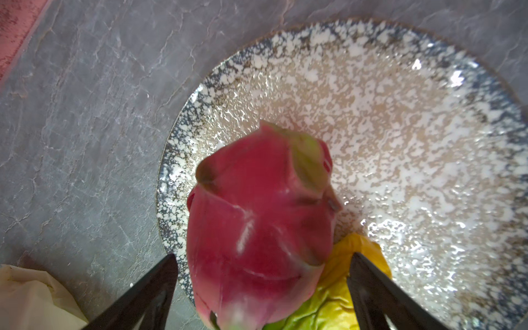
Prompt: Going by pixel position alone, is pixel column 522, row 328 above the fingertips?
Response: no

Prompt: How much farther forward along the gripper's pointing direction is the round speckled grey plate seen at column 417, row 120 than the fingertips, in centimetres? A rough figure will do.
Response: 6 cm

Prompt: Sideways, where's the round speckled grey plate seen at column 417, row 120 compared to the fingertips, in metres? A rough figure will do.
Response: right 0.11 m

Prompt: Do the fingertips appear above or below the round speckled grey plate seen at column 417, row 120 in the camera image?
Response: below

